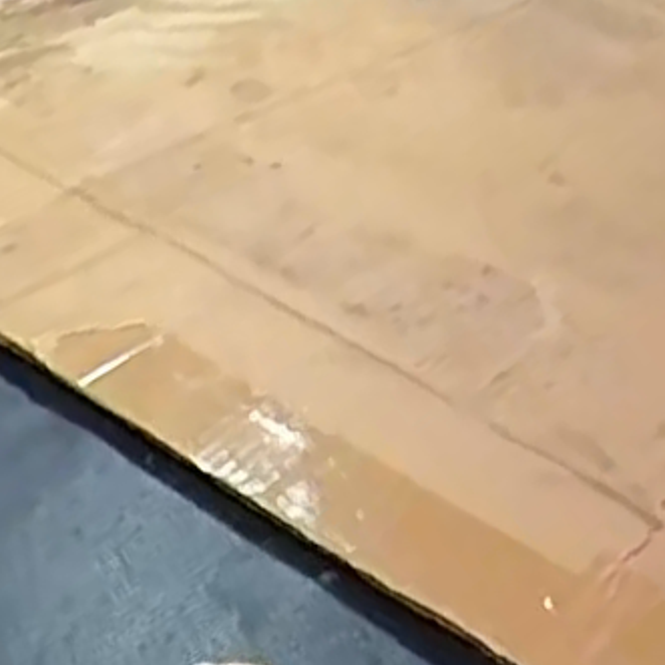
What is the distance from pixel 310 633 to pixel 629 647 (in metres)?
0.111

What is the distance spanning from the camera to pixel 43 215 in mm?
620

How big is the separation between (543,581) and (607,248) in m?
0.256

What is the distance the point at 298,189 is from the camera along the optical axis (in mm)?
660

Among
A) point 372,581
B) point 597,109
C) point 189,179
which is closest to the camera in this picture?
point 372,581

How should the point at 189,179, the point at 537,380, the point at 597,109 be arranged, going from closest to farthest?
the point at 537,380 < the point at 189,179 < the point at 597,109

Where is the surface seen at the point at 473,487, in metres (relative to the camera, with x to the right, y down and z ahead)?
(0.056, 0.061, 0.494)

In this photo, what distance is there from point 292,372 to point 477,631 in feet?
0.490

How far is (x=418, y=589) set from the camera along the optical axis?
45.4cm

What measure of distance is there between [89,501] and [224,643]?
8.3 centimetres

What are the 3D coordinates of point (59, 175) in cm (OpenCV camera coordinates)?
(-14.0, -8.1, 65.4)

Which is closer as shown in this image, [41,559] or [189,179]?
[41,559]

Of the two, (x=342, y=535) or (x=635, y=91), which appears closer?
(x=342, y=535)

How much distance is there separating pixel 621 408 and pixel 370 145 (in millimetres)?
246

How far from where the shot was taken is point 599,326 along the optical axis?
1.943 ft

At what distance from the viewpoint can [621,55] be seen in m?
0.879

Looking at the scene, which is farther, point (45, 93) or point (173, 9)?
point (173, 9)

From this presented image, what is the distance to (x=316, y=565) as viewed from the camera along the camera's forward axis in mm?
469

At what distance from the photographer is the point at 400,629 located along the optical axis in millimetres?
447

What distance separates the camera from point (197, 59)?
0.781 metres

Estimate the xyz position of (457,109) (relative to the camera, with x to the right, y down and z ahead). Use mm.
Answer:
(79, -141, 781)

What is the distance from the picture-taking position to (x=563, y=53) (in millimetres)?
881

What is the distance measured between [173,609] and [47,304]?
0.171m
